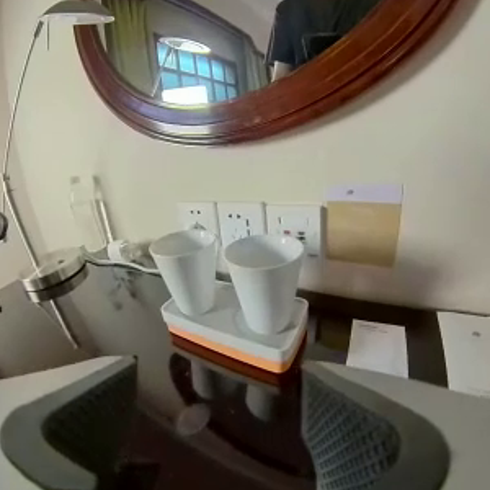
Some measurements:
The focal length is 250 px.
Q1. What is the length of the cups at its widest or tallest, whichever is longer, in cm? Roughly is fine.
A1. 11 centimetres

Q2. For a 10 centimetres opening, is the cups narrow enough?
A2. yes

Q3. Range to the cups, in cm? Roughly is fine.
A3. 28 centimetres

